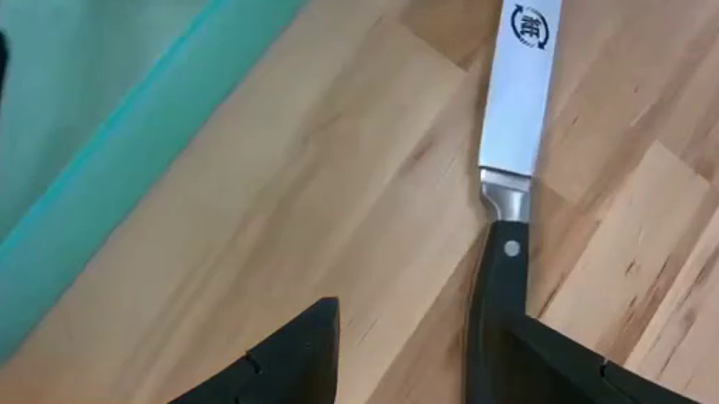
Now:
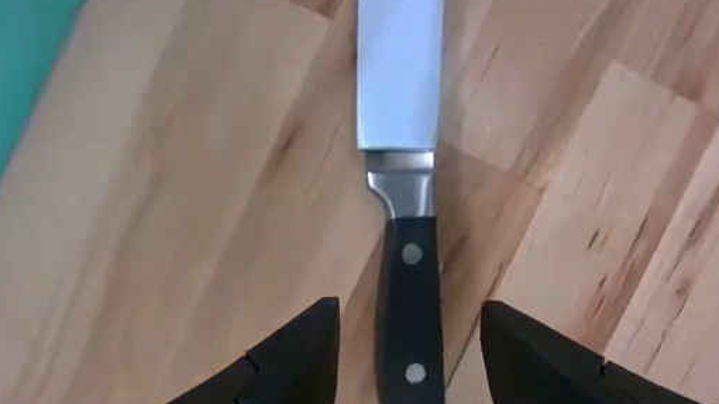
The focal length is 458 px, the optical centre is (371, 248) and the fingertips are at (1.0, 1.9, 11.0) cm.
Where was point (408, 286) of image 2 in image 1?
[503, 273]
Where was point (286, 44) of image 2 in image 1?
[433, 82]
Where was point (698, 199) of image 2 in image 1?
[705, 250]
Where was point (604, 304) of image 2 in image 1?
[632, 319]
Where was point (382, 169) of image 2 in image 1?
[492, 183]
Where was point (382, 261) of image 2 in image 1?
[484, 253]
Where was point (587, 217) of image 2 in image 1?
[627, 250]
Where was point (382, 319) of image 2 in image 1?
[481, 295]
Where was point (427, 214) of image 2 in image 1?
[524, 221]
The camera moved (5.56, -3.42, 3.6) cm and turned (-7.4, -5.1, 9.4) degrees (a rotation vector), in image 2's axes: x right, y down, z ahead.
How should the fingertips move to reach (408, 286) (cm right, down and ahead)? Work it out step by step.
Same point in image 1: (503, 273)
Lens distortion: small
With the camera's turn undone = (503, 273) rotated by (7.4, 5.1, -9.4) degrees = (546, 188)
Disparity in x = 546 - 408 = 138 px
Pixels from centre = 546 - 371 = 175 px
Depth = (focal length * move right - pixels from centre * move ahead) / disparity = (458 * 5.56 - 175 * 3.6) / 138 = (2546.48 - 630) / 138 = 1916.48 / 138 = 13.9 cm
Right of the camera = (x - centre x) * depth / focal length = (408 - 371) * 13.9 / 458 = 1.1 cm
Down from the camera = (y - centre y) * depth / focal length = (286 - 248) * 13.9 / 458 = 1.2 cm
From the fingertips = (right, down, depth) - fingertips = (1.1, 1.2, 13.9) - (1.0, 1.9, 11.0) = (0.1, -0.7, 2.9) cm
Between the fingers? no
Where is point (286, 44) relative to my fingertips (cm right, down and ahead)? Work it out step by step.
Same point in image 1: (433, 82)
Lens distortion: small
With the camera's turn undone = (433, 82) rotated by (7.4, 5.1, -9.4) degrees = (445, -4)
Disparity in x = 445 - 286 = 159 px
Pixels from centre = 445 - 371 = 74 px
Depth = (focal length * move right - pixels from centre * move ahead) / disparity = (458 * 5.56 - 74 * 3.6) / 159 = (2546.48 - 266.4) / 159 = 2280.08 / 159 = 14.3 cm
Right of the camera = (x - centre x) * depth / focal length = (286 - 371) * 14.3 / 458 = -2.7 cm
Down from the camera = (y - centre y) * depth / focal length = (44 - 248) * 14.3 / 458 = -6.4 cm
From the fingertips = (right, down, depth) - fingertips = (-2.7, -6.4, 14.3) - (1.0, 1.9, 11.0) = (-3.7, -8.3, 3.3) cm
Between the fingers? no
